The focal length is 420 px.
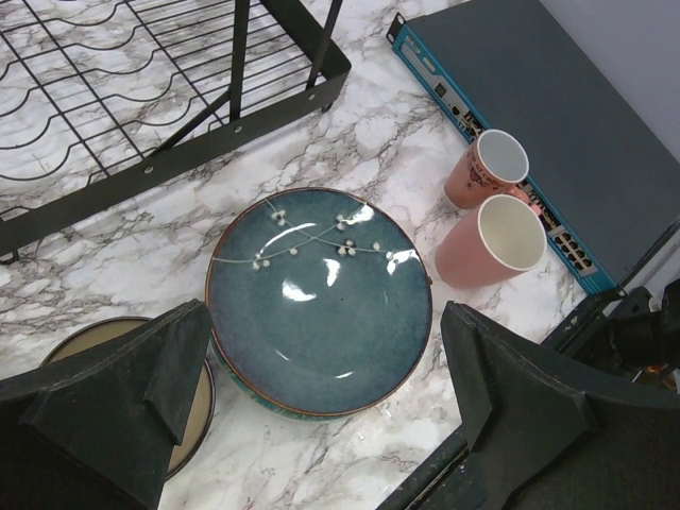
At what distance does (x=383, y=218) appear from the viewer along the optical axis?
1.394 ft

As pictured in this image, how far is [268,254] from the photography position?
39.1 cm

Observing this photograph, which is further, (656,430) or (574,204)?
(574,204)

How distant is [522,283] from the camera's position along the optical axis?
0.53 meters

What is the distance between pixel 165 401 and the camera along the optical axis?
0.12m

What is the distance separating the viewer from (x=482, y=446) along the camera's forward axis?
11.4 centimetres

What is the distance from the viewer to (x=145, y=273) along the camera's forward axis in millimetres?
390

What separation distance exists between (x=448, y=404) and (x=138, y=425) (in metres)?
0.39

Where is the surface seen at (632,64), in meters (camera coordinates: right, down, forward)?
(0.452, -0.306, 0.644)

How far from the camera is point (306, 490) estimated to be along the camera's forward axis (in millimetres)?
370

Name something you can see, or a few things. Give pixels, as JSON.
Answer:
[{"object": "bowl", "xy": [101, 335]}, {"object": "mugs", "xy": [494, 239]}]

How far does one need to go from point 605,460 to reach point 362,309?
0.34 meters

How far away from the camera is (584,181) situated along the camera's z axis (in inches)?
22.28

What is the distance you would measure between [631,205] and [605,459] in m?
0.64

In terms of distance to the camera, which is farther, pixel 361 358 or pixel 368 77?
pixel 368 77

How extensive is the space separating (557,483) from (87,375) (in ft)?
0.30

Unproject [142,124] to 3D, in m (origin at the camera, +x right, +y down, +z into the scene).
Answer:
(-0.213, -0.144, 0.439)

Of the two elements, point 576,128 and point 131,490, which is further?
point 576,128
